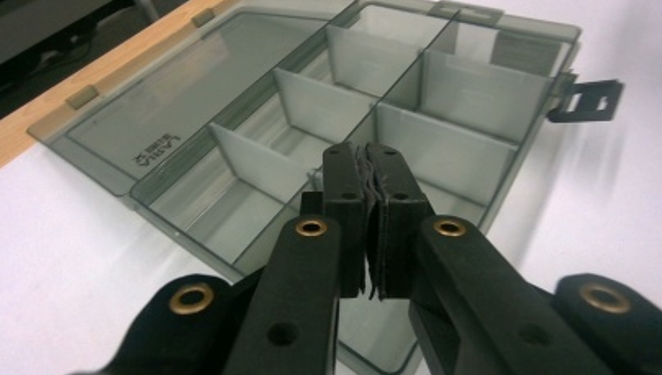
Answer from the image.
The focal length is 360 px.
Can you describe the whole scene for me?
A black two-fingered gripper with brass-coloured rings at its joints reaches in from the bottom of the view, its fingertips together. Beyond it, a see-through grey plastic box with divided compartments lies open on a white surface. A strip of wood-coloured edge and a dark area can be seen at the upper left.
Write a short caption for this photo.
Black gripper over an open compartment box
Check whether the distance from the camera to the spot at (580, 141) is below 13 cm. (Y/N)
N
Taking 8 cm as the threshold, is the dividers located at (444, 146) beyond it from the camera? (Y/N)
Y
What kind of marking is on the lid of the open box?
Small dark printed lettering
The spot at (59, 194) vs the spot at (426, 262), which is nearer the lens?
spot at (426, 262)
